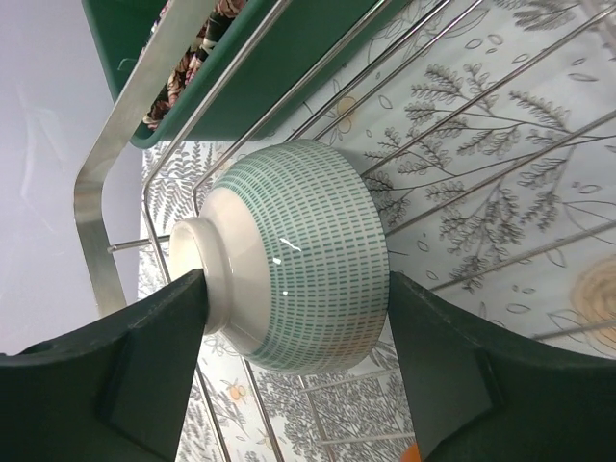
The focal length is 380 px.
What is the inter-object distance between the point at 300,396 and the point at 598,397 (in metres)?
0.23

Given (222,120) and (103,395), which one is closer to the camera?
(103,395)

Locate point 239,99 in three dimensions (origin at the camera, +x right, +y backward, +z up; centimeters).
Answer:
(-3.1, -18.9, 6.8)

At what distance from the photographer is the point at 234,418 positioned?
31.3cm

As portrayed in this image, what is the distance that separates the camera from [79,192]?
185 millimetres

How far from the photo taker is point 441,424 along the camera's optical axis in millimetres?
93

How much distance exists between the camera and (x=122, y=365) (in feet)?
0.26

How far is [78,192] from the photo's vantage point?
0.607 feet

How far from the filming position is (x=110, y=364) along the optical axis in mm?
74

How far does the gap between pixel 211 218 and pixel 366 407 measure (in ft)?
0.50

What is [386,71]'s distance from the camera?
193 millimetres

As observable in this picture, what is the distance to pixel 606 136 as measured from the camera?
0.454ft

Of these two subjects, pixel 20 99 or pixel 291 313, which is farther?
pixel 20 99

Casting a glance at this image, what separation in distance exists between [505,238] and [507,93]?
6.2 cm

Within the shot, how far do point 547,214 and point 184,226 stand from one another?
14.7 cm

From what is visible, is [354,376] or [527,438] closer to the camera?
[527,438]

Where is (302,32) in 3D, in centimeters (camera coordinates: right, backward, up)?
(0.1, -16.1, 8.7)
